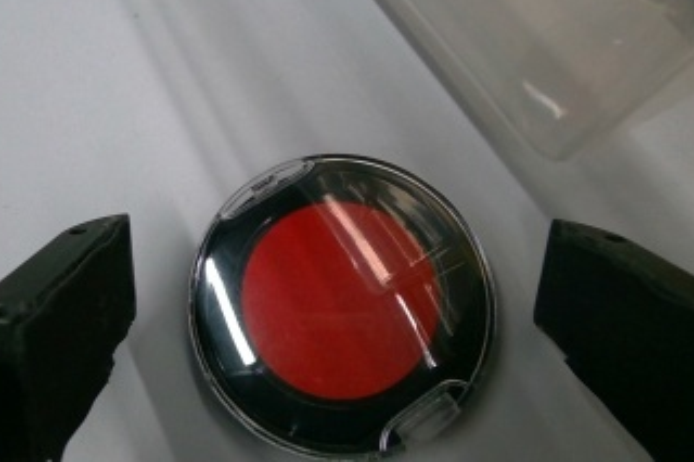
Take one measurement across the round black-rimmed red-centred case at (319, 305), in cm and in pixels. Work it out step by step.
True span ~ 6.1 cm
Opposite edges: (189, 305), (493, 305)
Span in the image = 493 - 189 = 304 px
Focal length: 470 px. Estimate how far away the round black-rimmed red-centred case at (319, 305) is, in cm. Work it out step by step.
Depth = focal length * true span / span in the image = 470 * 6.1 / 304 = 9.4 cm
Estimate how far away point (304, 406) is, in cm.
8.9
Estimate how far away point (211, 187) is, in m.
0.11
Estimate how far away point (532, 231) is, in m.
0.11
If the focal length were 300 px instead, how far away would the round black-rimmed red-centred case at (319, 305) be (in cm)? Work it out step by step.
Depth = focal length * true span / span in the image = 300 * 6.1 / 304 = 6.0 cm
